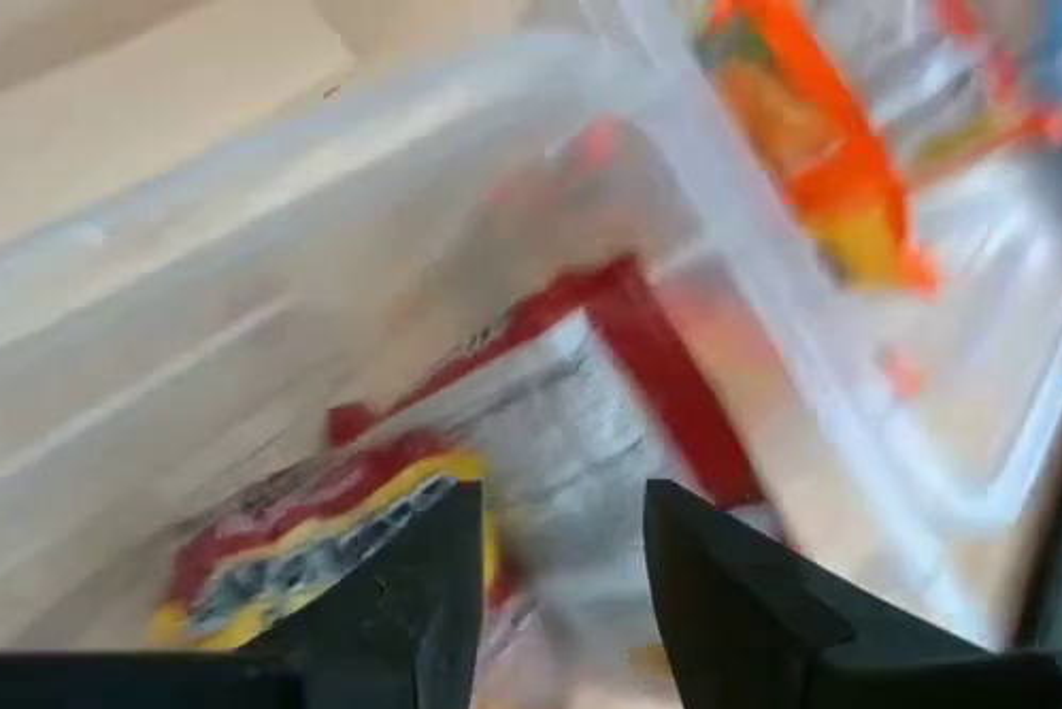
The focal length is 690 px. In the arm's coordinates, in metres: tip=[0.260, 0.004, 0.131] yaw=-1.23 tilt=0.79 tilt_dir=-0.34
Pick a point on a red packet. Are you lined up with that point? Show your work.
Red packet: at (533, 426)
Spot straight below the gripper: (301, 525)
Offset right in the picture ~ 0.014 m
Offset up in the picture ~ 0.018 m
Picture right, in the arm's axes = (cos(yaw), sin(yaw)) = (cos(-1.23), sin(-1.23)) = (0.334, -0.942)
Picture up, in the arm's axes = (-sin(yaw), cos(yaw)) = (0.942, 0.334)
Move = offset right * picture right + offset up * picture up = 0.014 * (0.334, -0.942) + 0.018 * (0.942, 0.334) = (0.022, -0.007) m
Target = tip + move = (0.260, 0.004) + (0.022, -0.007) = (0.282, -0.003) m
Distance to move = sqrt(0.022**2 + (-0.007)**2) = 0.023 m
Lined up (within 0.02 m)? 0.023 >= 0.02, so no
